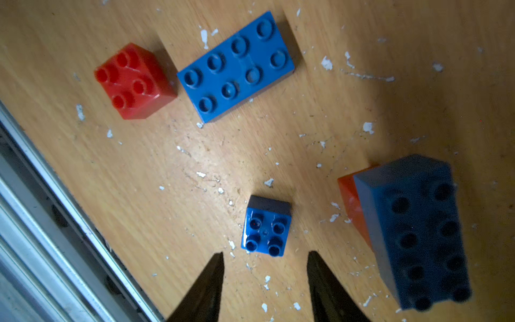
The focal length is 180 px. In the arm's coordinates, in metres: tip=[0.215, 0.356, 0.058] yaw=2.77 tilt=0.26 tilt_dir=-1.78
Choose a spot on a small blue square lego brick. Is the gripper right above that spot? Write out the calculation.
Small blue square lego brick: at (269, 217)
Going straight down, the gripper lands at: (263, 226)
Offset right in the image ≈ 0.004 m
Offset up in the image ≈ 0.007 m
Image right, in the arm's axes = (cos(yaw), sin(yaw)) = (cos(2.77), sin(2.77)) = (-0.932, 0.363)
Image up, in the arm's axes = (-sin(yaw), cos(yaw)) = (-0.363, -0.932)
Move = offset right × image right + offset up × image up = 0.004 × (-0.932, 0.363) + 0.007 × (-0.363, -0.932) = (-0.006, -0.005) m
Target = tip + move = (0.215, 0.356) + (-0.006, -0.005) = (0.209, 0.351) m
Distance to move = √((-0.006)² + (-0.005)²) = 0.008 m
Lined up (within 0.02 m)? 0.008 < 0.02, so yes
